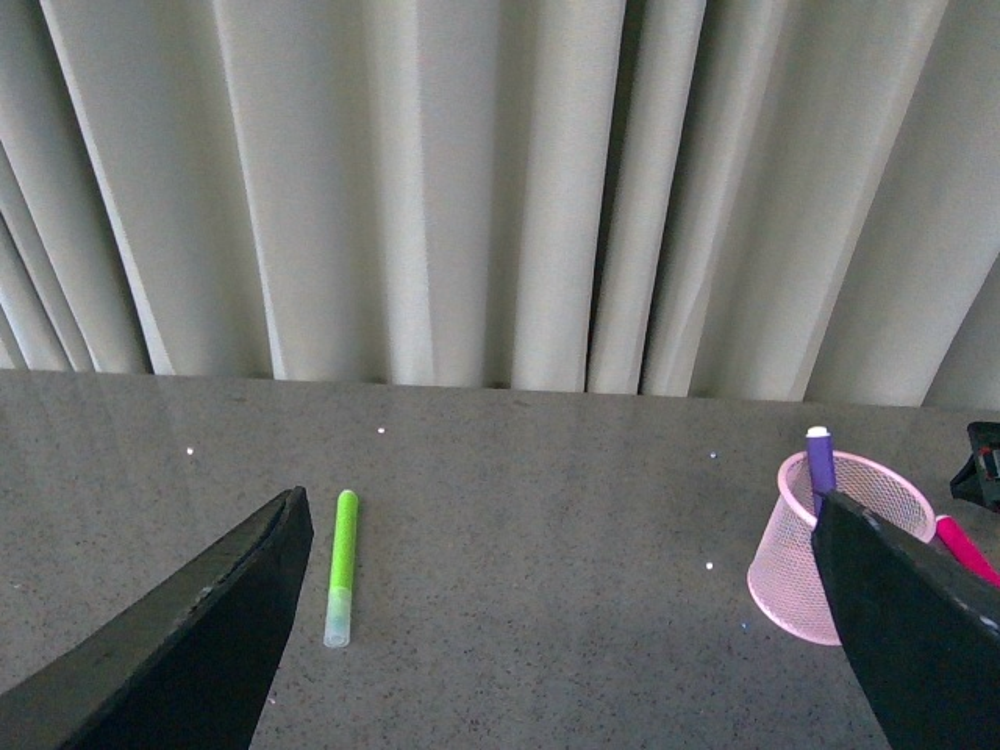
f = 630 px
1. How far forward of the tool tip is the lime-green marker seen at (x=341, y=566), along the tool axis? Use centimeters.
23 cm
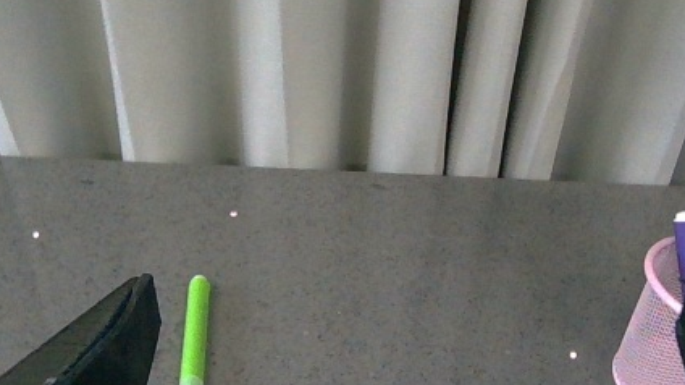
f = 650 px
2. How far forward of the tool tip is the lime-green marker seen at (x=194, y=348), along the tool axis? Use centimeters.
24 cm
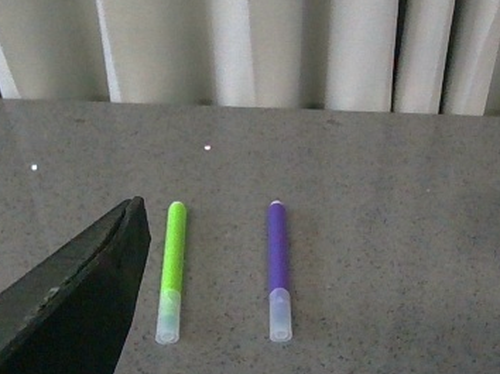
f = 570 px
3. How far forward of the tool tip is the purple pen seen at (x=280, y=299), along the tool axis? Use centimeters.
21 cm
